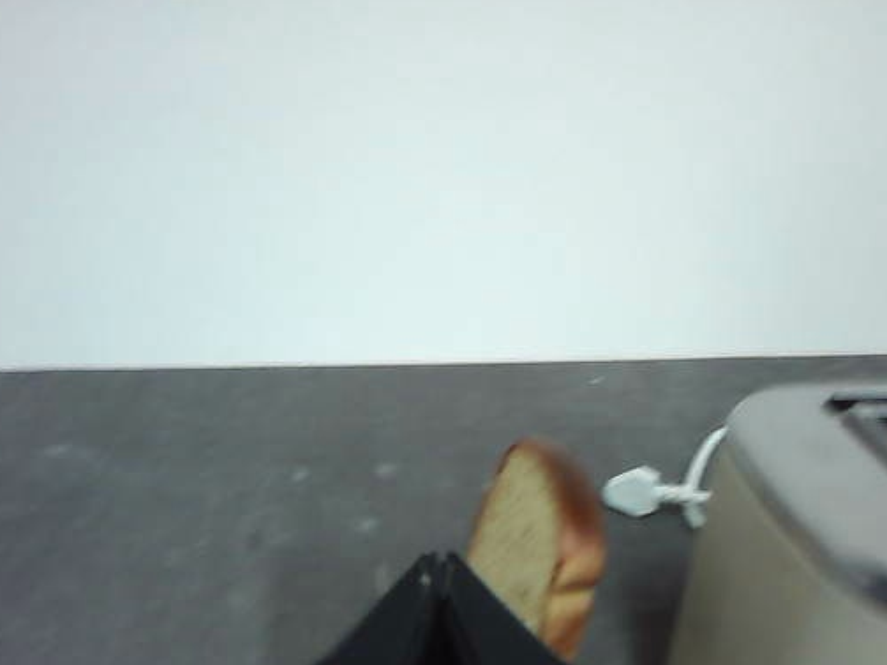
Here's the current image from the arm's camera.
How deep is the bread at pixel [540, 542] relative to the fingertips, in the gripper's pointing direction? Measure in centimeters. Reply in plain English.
For the fingertips to be even with the bread at pixel [540, 542], the arm must advance 19.0 cm.
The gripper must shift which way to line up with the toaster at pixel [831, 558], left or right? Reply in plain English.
With respect to the fingers, the toaster at pixel [831, 558] is located on the right.
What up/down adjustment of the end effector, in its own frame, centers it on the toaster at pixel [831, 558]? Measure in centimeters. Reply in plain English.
The TCP, moving up or down in the gripper's frame to center on the toaster at pixel [831, 558], needs to go 5.6 cm down.
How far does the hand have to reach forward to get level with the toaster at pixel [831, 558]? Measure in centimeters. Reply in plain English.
The approach depth from the fingertips to the toaster at pixel [831, 558] is about 10.2 cm.
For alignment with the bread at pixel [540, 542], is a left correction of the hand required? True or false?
false
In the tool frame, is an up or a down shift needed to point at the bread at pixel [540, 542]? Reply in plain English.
In the gripper's own frame, pointing straight at the bread at pixel [540, 542] requires the gripper to move down.
